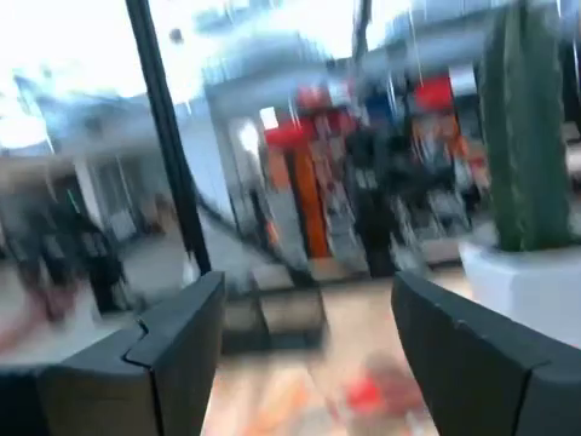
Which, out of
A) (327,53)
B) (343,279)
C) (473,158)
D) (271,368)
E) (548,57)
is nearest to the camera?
(548,57)

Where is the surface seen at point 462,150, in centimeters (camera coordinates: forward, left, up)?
(225.3, -96.8, 37.9)

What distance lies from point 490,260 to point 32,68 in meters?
5.039

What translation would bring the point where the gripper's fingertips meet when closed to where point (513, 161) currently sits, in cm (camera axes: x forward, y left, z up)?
(25.3, -19.6, 7.0)

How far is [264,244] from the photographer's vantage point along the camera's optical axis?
2.571 feet

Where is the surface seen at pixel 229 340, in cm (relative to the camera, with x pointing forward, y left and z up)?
(61.8, 9.8, -19.6)

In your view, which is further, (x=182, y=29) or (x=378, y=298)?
(x=182, y=29)

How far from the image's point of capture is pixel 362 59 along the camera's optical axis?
4177 millimetres

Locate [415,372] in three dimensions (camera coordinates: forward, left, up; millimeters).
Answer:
(93, -29, -36)

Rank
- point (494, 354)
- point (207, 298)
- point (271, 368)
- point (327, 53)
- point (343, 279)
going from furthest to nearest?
point (327, 53)
point (343, 279)
point (271, 368)
point (207, 298)
point (494, 354)

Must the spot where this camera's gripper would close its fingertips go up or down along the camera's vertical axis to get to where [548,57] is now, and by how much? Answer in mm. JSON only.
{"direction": "up", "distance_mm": 152}

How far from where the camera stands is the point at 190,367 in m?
0.075

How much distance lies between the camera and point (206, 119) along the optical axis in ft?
14.790

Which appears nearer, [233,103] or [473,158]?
[473,158]

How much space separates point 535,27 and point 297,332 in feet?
1.560

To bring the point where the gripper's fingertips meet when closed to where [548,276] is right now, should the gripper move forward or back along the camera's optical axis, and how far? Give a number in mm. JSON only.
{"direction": "forward", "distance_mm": 231}

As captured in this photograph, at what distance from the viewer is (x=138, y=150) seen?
4715 millimetres

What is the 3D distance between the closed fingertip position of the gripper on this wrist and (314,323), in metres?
0.543

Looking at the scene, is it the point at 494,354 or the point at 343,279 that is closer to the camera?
the point at 494,354

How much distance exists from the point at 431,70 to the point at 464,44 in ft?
1.283

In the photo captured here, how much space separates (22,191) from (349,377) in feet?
17.736

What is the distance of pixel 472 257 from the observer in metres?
0.407

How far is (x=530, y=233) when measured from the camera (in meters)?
0.370

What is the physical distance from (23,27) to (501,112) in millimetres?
4983

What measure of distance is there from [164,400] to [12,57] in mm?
5203

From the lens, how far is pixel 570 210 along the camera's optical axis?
1.181 ft

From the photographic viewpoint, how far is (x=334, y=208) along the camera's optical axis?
8.194 feet
